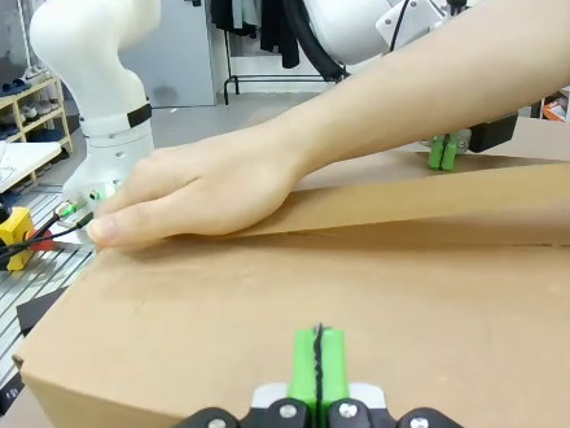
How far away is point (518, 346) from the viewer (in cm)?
16.4

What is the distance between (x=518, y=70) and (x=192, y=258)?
0.694ft

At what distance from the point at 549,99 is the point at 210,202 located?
3.18 metres

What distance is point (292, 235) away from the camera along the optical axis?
0.25 m

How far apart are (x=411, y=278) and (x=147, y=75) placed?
394.5 cm

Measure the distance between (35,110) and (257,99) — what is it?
188.1 centimetres

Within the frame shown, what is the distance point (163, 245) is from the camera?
0.24 m

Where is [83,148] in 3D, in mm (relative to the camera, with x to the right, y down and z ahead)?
(-1540, -506, 3294)

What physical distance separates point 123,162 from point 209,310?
0.55 metres

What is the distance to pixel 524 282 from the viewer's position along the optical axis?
0.20 m

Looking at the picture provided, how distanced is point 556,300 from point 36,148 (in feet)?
3.55

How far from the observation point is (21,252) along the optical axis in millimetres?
654

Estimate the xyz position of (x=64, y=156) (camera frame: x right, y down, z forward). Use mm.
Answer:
(-1645, -437, 3168)

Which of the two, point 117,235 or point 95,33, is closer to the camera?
point 117,235

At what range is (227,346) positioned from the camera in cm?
17.7

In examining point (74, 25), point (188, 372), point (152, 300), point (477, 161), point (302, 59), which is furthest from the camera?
point (302, 59)

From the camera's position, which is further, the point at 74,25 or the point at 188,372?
the point at 74,25

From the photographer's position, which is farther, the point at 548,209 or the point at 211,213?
the point at 548,209

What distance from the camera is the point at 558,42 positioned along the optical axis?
0.765 feet

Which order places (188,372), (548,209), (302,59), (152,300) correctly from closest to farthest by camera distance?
(188,372) → (152,300) → (548,209) → (302,59)

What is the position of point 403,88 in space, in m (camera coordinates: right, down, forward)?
(0.064, -0.069, 0.241)

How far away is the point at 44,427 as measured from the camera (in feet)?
0.84

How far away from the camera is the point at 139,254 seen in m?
0.24
